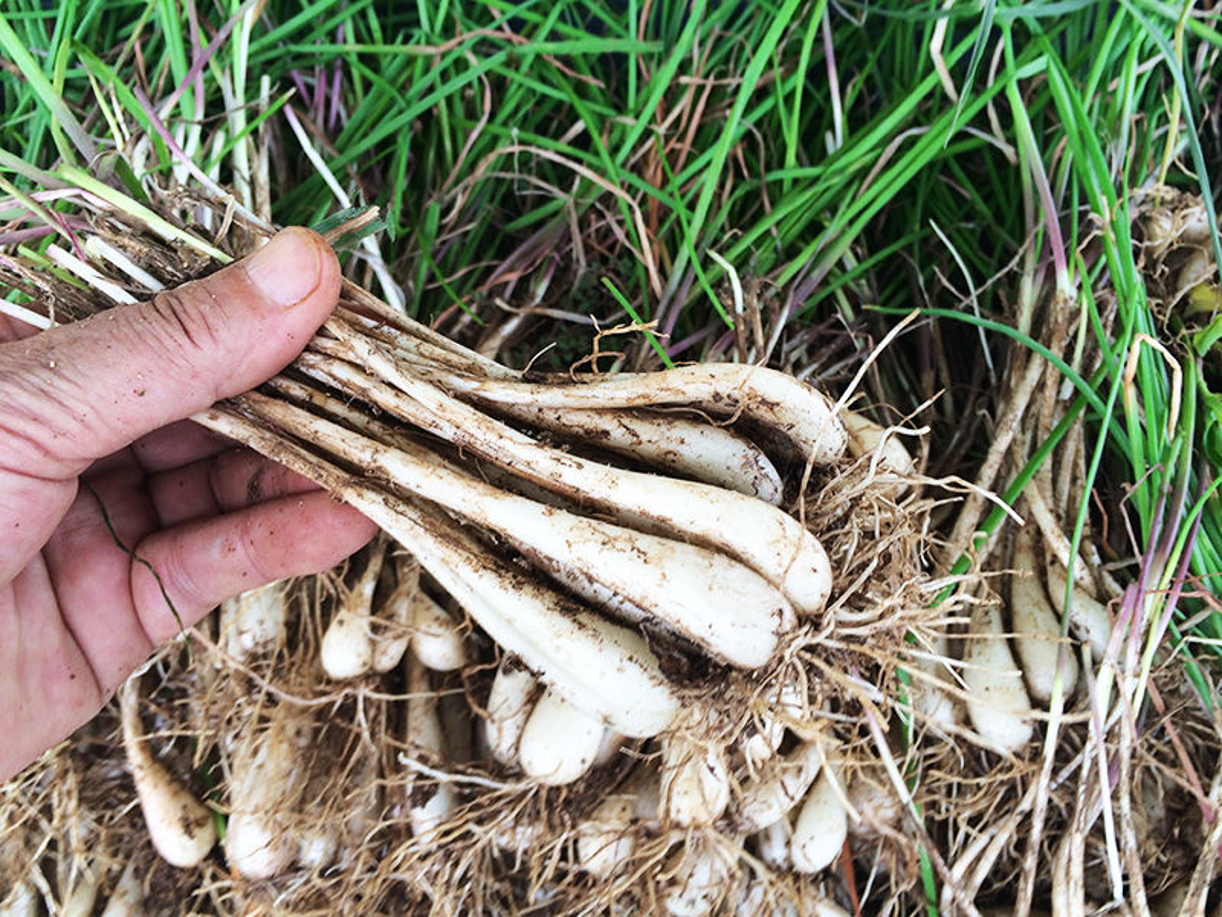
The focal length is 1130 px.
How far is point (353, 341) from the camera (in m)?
0.25
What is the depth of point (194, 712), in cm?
29.8
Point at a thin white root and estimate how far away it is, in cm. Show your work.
Pixel: (164, 795)
Opposite edges: (119, 688), (196, 864)
Size in the image = sqrt((196 - 119)^2 + (864 - 688)^2) = 192 px
True size ≈ 4.9 cm
Distance = focal length * true size / size in the image = 1130 * 4.9 / 192 = 28.8 cm
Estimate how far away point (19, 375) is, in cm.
22.6
